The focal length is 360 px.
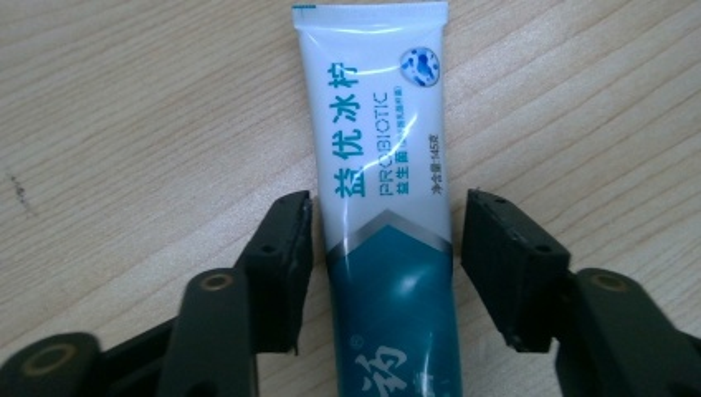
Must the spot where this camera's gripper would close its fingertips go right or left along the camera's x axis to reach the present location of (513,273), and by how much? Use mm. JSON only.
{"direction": "right", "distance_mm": 23}

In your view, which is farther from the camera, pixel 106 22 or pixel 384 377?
pixel 106 22

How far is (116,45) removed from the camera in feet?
0.391

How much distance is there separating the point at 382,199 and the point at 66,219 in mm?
105

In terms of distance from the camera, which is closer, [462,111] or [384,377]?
[384,377]

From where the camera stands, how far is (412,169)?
3.84 inches

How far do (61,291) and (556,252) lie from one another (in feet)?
0.474

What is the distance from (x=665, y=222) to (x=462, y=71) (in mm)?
77

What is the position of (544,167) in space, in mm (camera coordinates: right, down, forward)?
(60, -10, 111)

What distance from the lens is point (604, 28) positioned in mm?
111

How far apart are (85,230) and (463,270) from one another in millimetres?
123

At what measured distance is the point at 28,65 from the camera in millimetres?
120

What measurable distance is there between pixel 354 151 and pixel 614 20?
3.66 inches

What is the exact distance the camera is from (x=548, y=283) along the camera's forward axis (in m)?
0.068

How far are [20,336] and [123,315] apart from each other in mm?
35

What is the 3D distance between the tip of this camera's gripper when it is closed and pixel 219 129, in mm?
60

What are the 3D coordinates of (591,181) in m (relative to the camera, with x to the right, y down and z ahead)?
(0.074, -0.005, 0.110)

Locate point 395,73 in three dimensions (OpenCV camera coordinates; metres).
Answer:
(0.013, -0.035, 0.101)

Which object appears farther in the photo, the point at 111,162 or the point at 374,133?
the point at 111,162

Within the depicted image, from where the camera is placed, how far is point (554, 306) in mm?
70

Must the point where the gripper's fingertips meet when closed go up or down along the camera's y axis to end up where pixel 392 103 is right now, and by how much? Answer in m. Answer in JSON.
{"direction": "up", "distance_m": 0.034}

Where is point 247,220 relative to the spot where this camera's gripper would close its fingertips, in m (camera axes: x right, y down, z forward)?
(-0.043, 0.000, 0.002)

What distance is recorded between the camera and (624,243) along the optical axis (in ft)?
0.357

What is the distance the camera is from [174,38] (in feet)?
0.388

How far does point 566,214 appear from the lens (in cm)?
11.0
